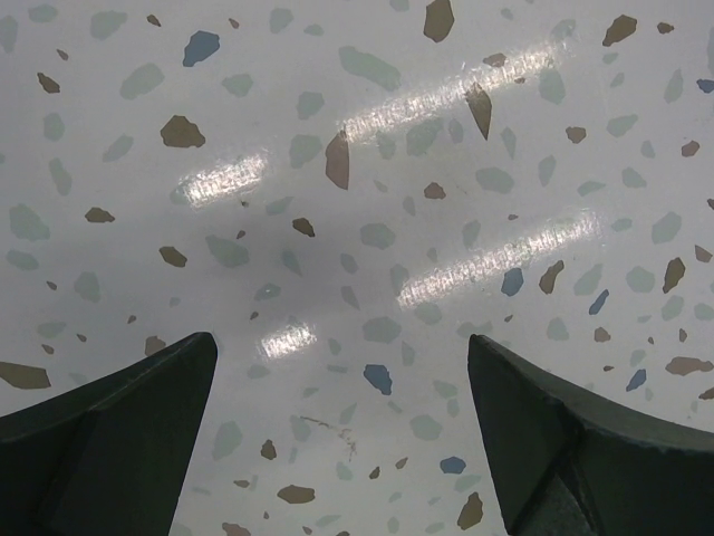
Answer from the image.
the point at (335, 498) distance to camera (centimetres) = 25.3
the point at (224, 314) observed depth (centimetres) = 22.2
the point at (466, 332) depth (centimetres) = 23.9
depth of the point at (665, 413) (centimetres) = 26.5
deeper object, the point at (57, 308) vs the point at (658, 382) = point at (658, 382)
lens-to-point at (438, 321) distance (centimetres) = 23.5
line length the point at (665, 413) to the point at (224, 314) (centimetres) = 26.9
